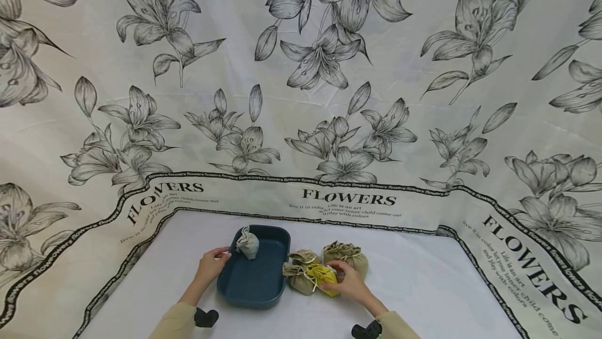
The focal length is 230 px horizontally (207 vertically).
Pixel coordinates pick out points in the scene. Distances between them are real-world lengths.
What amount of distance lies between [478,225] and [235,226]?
30.54 inches

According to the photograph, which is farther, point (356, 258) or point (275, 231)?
point (275, 231)

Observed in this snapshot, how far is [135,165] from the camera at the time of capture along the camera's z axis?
2.020 feet

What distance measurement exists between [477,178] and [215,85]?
0.767 meters

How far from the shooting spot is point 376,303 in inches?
19.28

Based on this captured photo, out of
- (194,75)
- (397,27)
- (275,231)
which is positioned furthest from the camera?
(275,231)

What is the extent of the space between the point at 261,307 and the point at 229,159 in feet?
1.415

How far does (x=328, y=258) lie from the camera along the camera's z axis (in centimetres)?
64.4

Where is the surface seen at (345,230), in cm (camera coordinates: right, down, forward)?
(18.6, 23.6, 79.3)

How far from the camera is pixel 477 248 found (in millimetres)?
709

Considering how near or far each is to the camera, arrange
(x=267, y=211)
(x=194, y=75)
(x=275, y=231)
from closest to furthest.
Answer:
(x=194, y=75) < (x=275, y=231) < (x=267, y=211)

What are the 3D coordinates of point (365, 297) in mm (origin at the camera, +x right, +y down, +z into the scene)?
(162, 313, 501)

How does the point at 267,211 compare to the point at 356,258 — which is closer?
the point at 356,258

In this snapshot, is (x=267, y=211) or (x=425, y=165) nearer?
(x=425, y=165)

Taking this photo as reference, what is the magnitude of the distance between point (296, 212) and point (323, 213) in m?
0.091

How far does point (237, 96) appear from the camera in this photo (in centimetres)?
53.7

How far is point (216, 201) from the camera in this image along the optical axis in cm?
77.3

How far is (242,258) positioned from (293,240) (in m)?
0.170

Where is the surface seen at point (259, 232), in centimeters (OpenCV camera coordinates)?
(-9.8, 21.3, 69.3)

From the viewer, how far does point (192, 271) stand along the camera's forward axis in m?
0.627

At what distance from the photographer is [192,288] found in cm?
47.8

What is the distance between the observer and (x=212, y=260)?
54.9cm

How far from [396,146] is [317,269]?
40.8cm
